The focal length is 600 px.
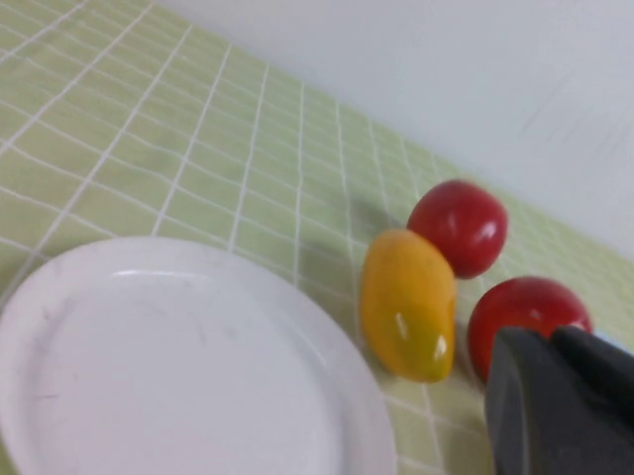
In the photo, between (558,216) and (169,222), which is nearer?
(169,222)

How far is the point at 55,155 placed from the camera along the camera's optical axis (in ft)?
1.22

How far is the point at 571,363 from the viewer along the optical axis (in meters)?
0.10

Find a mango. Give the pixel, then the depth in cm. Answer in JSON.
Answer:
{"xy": [408, 304], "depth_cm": 34.6}

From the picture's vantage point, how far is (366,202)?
0.56m

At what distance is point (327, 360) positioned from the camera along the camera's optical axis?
0.33m

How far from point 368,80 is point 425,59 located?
0.07 m

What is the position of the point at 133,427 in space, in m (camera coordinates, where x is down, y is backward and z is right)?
(0.075, -0.248, -0.074)

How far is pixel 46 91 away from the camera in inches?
16.74

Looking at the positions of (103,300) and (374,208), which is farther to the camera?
(374,208)

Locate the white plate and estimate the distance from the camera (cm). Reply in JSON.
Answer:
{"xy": [178, 367], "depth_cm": 28.4}

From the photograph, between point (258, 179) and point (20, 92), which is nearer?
point (20, 92)

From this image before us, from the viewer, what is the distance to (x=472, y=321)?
1.368 feet

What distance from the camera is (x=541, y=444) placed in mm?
72

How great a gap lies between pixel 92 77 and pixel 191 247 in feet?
0.74

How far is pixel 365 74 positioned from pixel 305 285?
1.383ft

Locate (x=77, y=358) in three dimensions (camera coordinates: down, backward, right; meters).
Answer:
(0.049, -0.260, -0.102)

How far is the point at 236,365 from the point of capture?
0.30m
